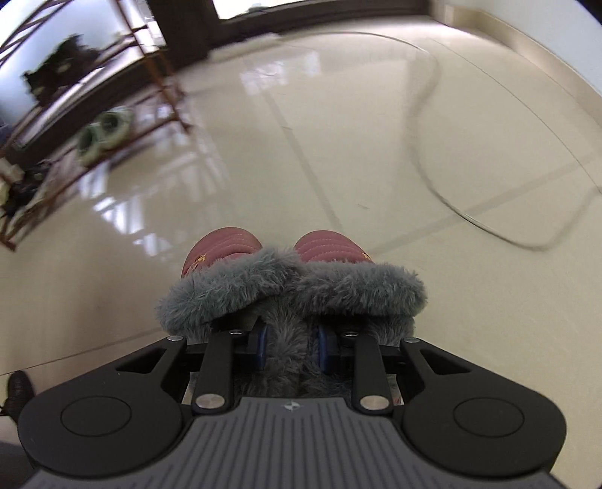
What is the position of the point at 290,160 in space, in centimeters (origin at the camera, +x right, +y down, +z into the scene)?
(-0.4, -14.9, 43.4)

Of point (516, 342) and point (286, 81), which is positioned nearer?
point (516, 342)

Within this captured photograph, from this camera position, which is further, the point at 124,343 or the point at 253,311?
the point at 124,343

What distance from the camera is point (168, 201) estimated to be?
44.4 cm

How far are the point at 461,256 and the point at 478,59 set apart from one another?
0.714 meters

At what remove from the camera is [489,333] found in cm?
26.0

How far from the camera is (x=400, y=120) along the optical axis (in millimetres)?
443

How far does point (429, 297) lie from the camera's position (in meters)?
0.297

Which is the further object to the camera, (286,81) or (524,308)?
(286,81)

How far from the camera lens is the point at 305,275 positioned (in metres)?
0.112

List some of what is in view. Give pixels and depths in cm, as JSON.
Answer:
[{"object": "slippers", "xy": [301, 271], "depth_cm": 11.2}, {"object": "tiled floor", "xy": [338, 131], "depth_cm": 45.0}]

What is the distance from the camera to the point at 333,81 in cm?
54.0

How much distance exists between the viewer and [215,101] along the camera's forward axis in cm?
58.5

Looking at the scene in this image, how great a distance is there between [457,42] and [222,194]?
3.012ft

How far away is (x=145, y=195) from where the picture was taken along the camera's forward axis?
0.466 metres

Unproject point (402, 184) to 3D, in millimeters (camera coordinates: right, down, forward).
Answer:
(158, -100, 377)

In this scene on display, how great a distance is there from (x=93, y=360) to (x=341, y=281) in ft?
1.368

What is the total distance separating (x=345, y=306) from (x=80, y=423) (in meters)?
0.098
